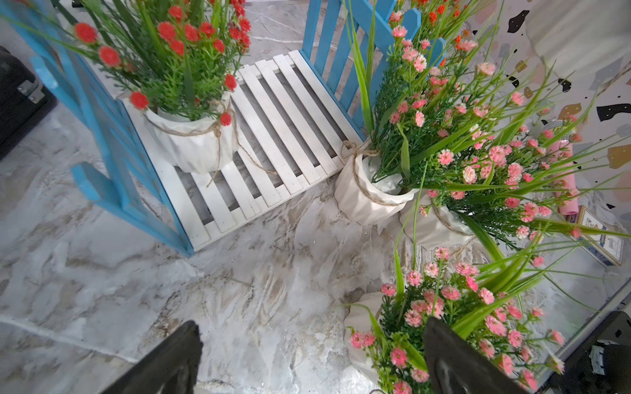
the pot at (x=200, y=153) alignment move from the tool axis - Left 11.9 cm, then up 2.7 cm.
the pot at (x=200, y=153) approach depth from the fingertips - 17.0 cm.
